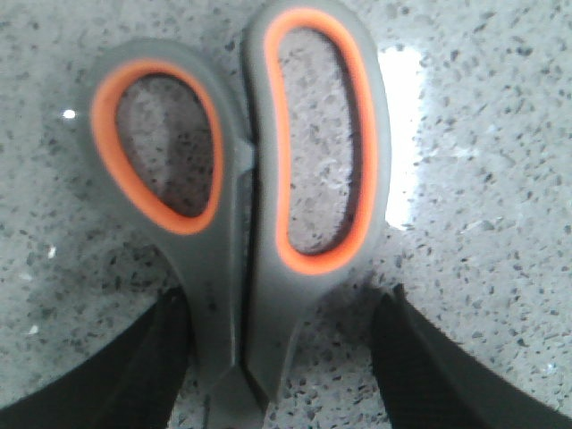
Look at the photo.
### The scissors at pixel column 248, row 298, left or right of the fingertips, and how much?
left: 1.0 cm

